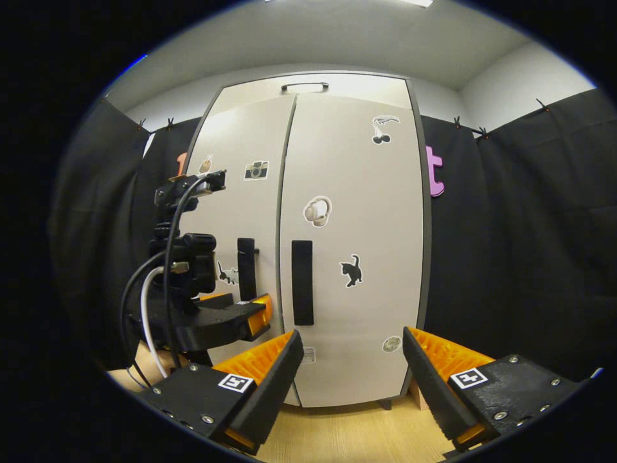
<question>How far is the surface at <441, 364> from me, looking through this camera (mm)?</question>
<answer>73</answer>
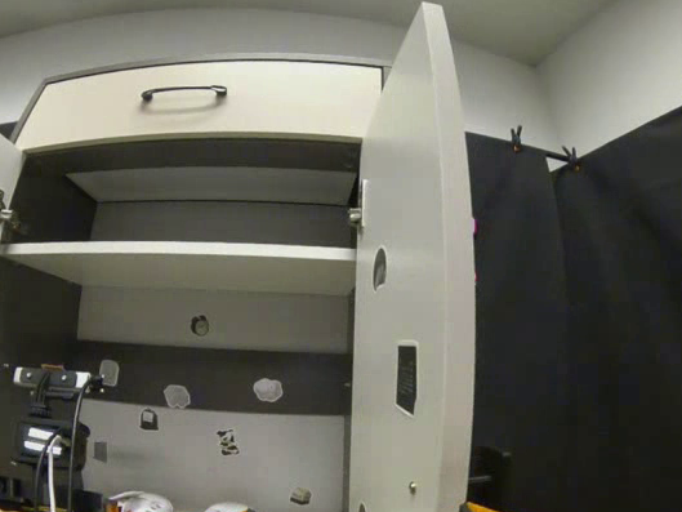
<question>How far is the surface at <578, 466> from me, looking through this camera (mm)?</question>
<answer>865</answer>
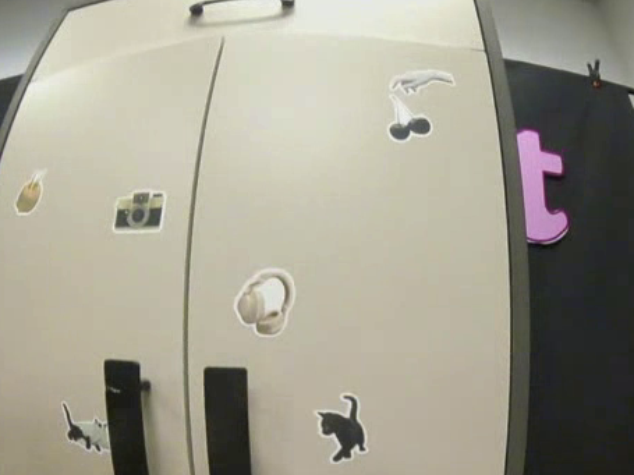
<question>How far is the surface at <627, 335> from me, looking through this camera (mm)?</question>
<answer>838</answer>
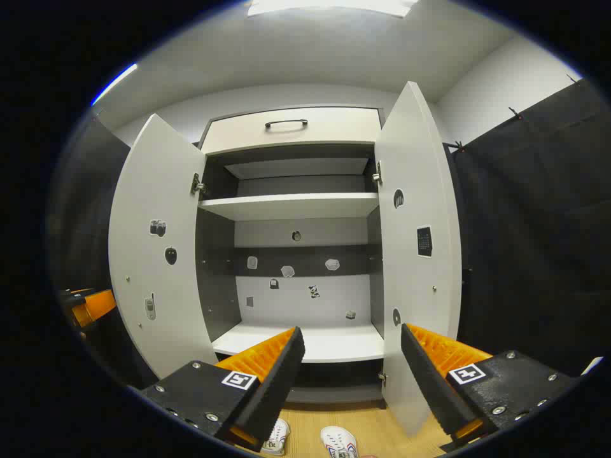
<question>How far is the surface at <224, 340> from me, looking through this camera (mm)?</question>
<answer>565</answer>
